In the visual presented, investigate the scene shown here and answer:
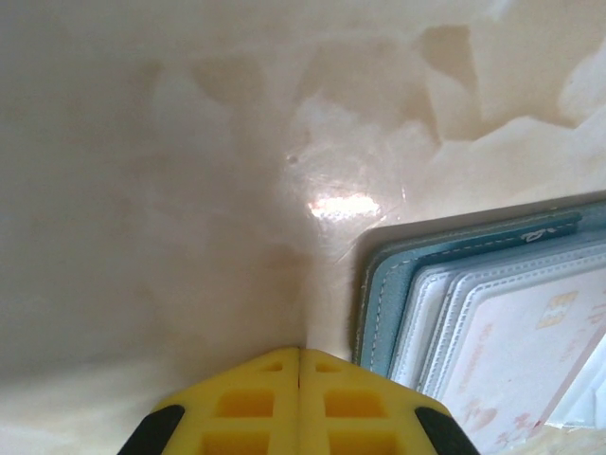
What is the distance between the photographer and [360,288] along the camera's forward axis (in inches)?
3.39

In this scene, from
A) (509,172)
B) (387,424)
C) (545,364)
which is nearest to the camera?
(387,424)

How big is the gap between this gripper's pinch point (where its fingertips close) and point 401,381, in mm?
26

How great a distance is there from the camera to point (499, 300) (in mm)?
83

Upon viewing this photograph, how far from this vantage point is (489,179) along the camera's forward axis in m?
0.080

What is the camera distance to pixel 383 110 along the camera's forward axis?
6.4 cm

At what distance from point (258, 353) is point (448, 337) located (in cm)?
4.4

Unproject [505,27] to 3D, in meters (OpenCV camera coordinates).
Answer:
(0.035, -0.034, 0.063)

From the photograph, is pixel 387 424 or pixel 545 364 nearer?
pixel 387 424

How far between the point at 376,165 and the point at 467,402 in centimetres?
7.9

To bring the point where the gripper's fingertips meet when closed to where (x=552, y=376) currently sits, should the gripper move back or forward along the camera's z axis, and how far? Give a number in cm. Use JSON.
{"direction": "forward", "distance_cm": 2.2}

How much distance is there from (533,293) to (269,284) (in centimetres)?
6.1

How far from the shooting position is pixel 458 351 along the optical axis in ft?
0.291

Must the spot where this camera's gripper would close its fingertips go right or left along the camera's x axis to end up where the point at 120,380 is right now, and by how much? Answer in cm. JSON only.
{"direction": "left", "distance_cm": 3.8}

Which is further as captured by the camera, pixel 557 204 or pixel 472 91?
pixel 557 204

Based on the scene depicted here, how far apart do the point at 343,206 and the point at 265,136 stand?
2.1 cm

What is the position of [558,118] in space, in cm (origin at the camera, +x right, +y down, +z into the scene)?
(5.5, -2.4, 7.7)

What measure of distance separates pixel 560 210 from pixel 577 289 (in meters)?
0.020

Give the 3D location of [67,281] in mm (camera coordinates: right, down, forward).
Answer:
(-39, 9, 63)

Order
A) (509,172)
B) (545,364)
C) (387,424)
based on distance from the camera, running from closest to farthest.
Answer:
(387,424)
(509,172)
(545,364)

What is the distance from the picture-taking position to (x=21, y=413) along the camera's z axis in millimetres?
75

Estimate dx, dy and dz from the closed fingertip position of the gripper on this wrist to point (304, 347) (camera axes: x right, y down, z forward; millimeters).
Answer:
(1, -6, -3)

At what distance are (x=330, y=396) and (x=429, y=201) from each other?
4.4 cm

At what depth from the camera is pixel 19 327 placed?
6.5cm

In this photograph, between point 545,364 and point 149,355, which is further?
point 545,364

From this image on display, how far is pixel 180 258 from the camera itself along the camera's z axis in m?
0.067

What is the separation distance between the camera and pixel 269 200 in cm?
6.7
